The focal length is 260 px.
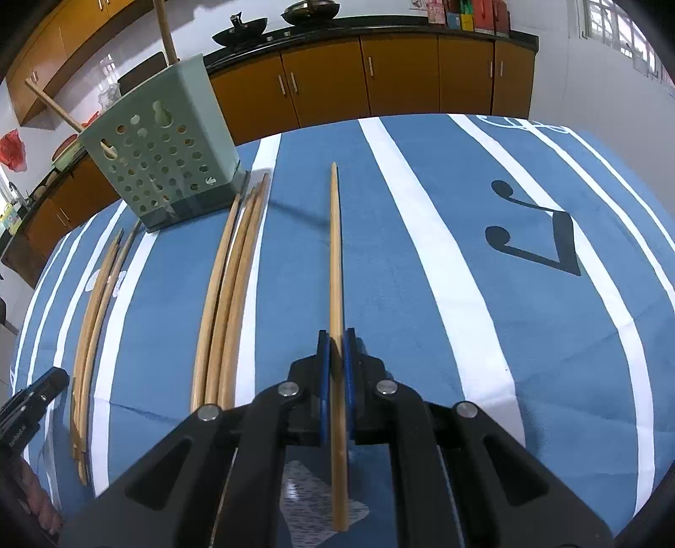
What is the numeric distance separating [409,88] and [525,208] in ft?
4.334

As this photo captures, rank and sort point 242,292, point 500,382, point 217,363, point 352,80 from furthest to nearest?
1. point 352,80
2. point 242,292
3. point 217,363
4. point 500,382

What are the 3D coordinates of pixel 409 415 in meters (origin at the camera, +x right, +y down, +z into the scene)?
(0.021, 0.040, 0.064)

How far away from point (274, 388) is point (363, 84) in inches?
55.05

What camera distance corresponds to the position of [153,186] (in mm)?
192

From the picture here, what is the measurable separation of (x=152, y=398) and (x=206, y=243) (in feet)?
0.436

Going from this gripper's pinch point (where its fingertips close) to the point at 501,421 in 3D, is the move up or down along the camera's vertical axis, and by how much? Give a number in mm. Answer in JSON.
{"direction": "down", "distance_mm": 34}

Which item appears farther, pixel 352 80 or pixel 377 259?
pixel 352 80

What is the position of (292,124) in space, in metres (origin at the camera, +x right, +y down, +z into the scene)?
(-0.228, -0.784, 1.178)

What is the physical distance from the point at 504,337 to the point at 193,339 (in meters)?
0.187

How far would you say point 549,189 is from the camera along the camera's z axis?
182 millimetres

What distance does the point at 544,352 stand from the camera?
105mm

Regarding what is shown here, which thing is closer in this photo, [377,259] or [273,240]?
[377,259]

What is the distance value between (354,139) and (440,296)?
0.217 meters

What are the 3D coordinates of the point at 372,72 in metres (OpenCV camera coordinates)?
(0.182, -1.008, 0.994)

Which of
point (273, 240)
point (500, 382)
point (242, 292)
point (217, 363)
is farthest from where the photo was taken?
point (273, 240)

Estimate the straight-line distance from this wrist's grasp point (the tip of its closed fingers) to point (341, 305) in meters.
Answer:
0.024

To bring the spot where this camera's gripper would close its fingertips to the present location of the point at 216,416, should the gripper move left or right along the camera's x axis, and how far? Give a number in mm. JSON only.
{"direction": "left", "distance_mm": 36}

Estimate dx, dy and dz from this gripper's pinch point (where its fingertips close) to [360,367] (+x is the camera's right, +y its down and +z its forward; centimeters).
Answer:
(0.8, -0.2, -3.7)

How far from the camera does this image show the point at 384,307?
14.1 centimetres

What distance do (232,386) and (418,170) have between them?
0.223 meters

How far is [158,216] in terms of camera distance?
0.221m

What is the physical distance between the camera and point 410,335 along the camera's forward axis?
0.423 feet

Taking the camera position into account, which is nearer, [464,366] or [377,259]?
[464,366]

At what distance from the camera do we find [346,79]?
3.323 feet

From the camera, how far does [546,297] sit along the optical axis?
0.404 ft

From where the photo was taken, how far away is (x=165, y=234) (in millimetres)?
225
